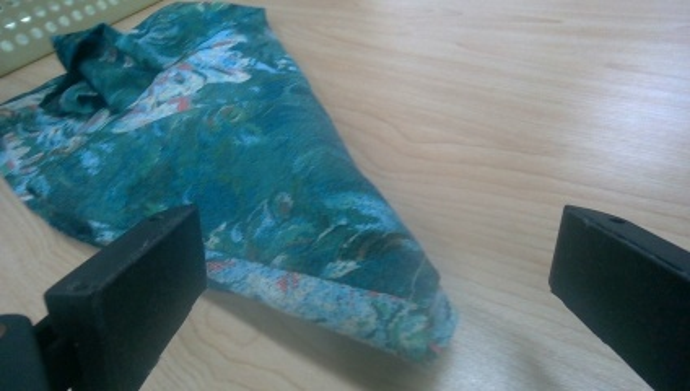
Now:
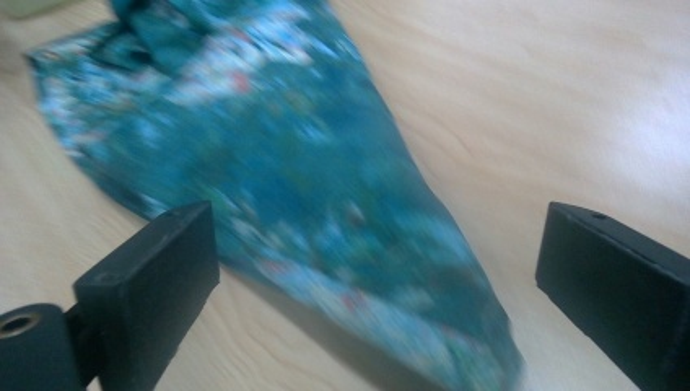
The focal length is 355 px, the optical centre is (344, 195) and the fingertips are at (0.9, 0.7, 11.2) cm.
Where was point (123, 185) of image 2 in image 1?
[71, 216]
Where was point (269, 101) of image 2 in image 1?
[207, 118]
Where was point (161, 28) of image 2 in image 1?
[110, 71]
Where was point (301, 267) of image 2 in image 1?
[240, 261]
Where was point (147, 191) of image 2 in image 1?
[93, 217]
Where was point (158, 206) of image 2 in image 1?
[106, 229]
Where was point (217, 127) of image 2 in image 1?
[156, 147]
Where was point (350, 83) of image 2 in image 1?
[285, 91]
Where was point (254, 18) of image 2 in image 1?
[199, 51]
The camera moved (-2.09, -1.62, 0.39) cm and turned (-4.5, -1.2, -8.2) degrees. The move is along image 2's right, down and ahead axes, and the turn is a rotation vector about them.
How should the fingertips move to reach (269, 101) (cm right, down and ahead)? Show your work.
Match in image 1: (207, 118)
Lens distortion: small
With the camera's turn undone = (207, 118) rotated by (4.5, 1.2, 8.2) degrees = (227, 70)
Disparity in x = 227 − 269 = -42 px
Pixels from centre = 227 − 344 = -117 px
Depth = (focal length × move right − pixels from centre × move ahead) ÷ disparity = (355 × (-2.09) − (-117) × 0.39) ÷ (-42) = (-741.95 − (-45.63)) ÷ (-42) = -696.32 ÷ (-42) = 16.6 cm
Right of the camera = (x − centre x) × depth ÷ focal length = (269 − 344) × 16.6 ÷ 355 = -3.5 cm
Down from the camera = (y − centre y) × depth ÷ focal length = (101 − 195) × 16.6 ÷ 355 = -4.4 cm
Offset = (right, down, depth) − fingertips = (-3.5, -4.4, 16.6) − (0.9, 0.7, 11.2) = (-4.4, -5.1, 5.4) cm
If I closed now, would that point be between the fingertips? no
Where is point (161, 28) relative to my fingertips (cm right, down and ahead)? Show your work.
Match in image 1: (110, 71)
Lens distortion: small
With the camera's turn undone = (110, 71) rotated by (4.5, 1.2, 8.2) degrees = (135, 8)
Disparity in x = 135 − 161 = -26 px
Pixels from centre = 135 − 344 = -209 px
Depth = (focal length × move right − pixels from centre × move ahead) ÷ disparity = (355 × (-2.09) − (-209) × 0.39) ÷ (-26) = (-741.95 − (-81.51)) ÷ (-26) = -660.44 ÷ (-26) = 25.4 cm
Right of the camera = (x − centre x) × depth ÷ focal length = (161 − 344) × 25.4 ÷ 355 = -13.1 cm
Down from the camera = (y − centre y) × depth ÷ focal length = (28 − 195) × 25.4 ÷ 355 = -11.9 cm
Offset = (right, down, depth) − fingertips = (-13.1, -11.9, 25.4) − (0.9, 0.7, 11.2) = (-14.0, -12.6, 14.2) cm
If I closed now, would that point be between the fingertips? no
